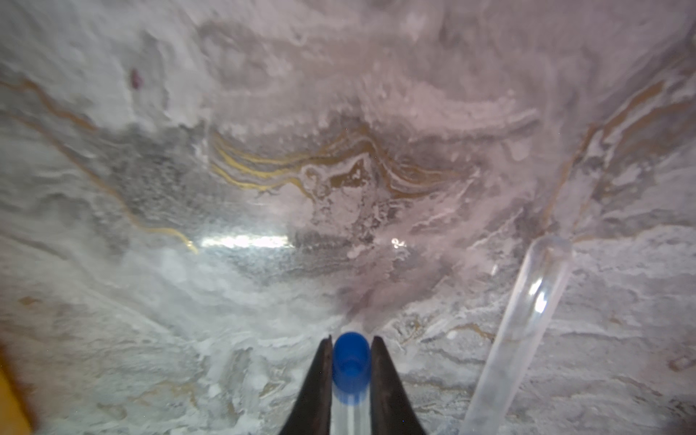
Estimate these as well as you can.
Q: Is point (63, 85) nearer to the camera than point (122, 333), or the other way round?
A: Point (63, 85), by the look of it.
Q: Using depth, how far is point (63, 85) from point (247, 138)? Round it.
A: Looks like 5 cm.
Q: Tell me the distance from the viewpoint to point (264, 355). Round it.
A: Roughly 12 cm from the viewpoint.
